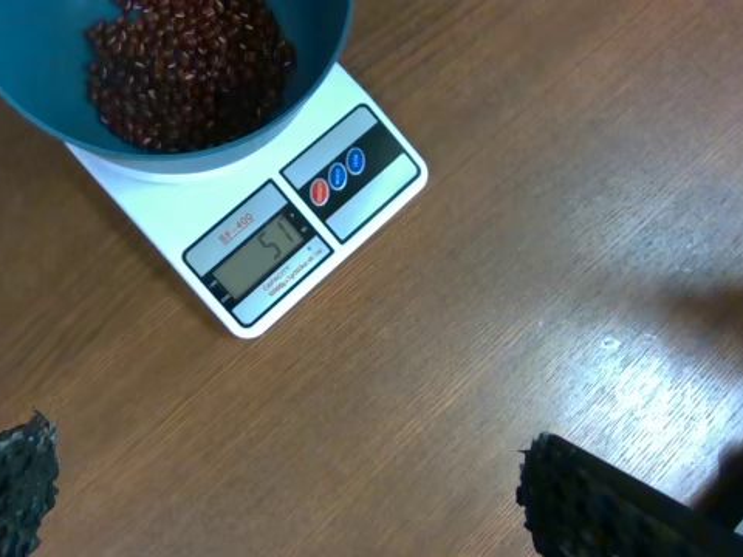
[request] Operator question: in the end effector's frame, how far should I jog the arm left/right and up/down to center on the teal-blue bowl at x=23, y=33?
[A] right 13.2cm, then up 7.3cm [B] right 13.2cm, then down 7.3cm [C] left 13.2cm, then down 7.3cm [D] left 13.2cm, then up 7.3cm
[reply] [D]
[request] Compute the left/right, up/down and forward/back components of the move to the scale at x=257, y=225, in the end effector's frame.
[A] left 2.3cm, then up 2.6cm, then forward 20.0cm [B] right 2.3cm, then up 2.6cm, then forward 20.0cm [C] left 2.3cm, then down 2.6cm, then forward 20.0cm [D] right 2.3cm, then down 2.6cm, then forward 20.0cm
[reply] [C]
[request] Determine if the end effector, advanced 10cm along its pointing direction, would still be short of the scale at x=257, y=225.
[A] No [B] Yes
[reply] [B]
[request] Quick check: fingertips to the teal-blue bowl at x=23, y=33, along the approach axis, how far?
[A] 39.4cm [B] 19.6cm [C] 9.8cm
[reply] [B]
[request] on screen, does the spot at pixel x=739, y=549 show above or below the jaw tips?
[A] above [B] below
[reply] [B]
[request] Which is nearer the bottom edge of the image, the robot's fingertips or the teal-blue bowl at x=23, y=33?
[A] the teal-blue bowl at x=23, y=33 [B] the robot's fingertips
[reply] [B]
